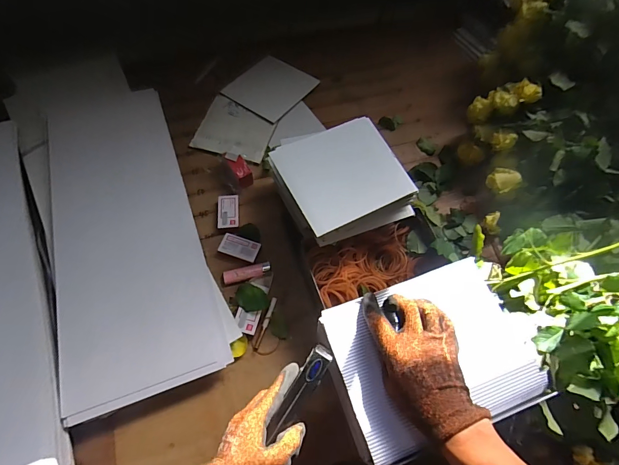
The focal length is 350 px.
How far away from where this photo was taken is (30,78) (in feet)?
2.337

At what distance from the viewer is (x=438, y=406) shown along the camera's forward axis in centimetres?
33.1

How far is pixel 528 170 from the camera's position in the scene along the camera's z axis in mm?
639

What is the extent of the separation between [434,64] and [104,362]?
3.181 ft

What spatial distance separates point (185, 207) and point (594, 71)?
77.9cm

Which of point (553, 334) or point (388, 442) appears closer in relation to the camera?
point (388, 442)

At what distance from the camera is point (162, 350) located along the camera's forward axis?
1.752 feet

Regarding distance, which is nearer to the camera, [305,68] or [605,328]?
[605,328]

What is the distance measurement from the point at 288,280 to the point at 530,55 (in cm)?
66.0

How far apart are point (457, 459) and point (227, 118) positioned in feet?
2.291

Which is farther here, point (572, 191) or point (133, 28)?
point (133, 28)

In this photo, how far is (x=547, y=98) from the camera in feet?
2.100

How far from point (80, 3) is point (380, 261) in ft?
2.563

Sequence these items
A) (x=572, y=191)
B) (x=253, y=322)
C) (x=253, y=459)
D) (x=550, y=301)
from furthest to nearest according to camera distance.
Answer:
(x=572, y=191) > (x=253, y=322) > (x=550, y=301) > (x=253, y=459)

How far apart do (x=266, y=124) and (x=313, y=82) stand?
17.5 cm

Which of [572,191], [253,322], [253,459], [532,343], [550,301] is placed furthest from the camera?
[572,191]

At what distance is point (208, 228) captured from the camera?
0.648 meters

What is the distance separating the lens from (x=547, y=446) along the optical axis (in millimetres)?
1076

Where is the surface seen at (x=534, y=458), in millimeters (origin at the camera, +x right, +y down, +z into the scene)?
(703, 705, 1077)

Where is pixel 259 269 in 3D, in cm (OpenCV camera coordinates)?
(-8.5, 6.3, 60.5)

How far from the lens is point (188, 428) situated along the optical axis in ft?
1.678

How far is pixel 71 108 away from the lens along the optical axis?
0.718 metres

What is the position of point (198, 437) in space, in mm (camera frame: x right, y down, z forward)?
(-161, 297, 513)
